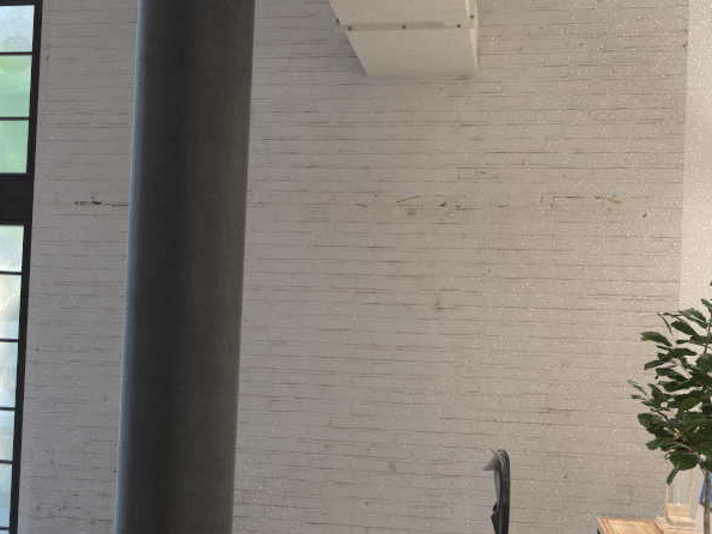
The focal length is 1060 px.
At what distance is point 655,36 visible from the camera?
5712 mm

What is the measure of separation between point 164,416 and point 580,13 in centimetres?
310

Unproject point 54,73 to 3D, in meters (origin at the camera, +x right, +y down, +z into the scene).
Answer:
(-1.77, -1.13, 6.22)

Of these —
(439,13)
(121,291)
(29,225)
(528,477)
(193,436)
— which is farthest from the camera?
(29,225)

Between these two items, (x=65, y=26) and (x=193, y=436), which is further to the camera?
(x=65, y=26)

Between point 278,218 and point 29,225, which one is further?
point 29,225

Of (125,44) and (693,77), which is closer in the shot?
(693,77)

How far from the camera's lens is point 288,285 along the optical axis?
19.3ft

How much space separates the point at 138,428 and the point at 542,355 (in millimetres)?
2249

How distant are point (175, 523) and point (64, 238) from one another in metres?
2.31

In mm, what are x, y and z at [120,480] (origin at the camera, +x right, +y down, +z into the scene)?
(-1031, 934, 4550)

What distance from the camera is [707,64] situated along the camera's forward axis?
223 inches

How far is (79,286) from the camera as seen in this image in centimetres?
608

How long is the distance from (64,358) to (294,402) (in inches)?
54.8

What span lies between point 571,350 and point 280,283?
161 centimetres

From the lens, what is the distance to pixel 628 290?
560cm

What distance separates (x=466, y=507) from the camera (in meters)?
5.62

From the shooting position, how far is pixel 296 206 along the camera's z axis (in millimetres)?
5922

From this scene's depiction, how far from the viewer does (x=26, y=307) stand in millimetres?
6389

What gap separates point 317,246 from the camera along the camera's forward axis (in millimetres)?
5882

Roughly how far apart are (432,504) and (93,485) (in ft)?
6.35

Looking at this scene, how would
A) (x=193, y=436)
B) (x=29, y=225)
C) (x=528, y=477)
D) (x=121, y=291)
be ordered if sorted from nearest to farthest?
(x=193, y=436) → (x=528, y=477) → (x=121, y=291) → (x=29, y=225)

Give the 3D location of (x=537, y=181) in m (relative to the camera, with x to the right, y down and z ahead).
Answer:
(0.96, -0.45, 5.73)
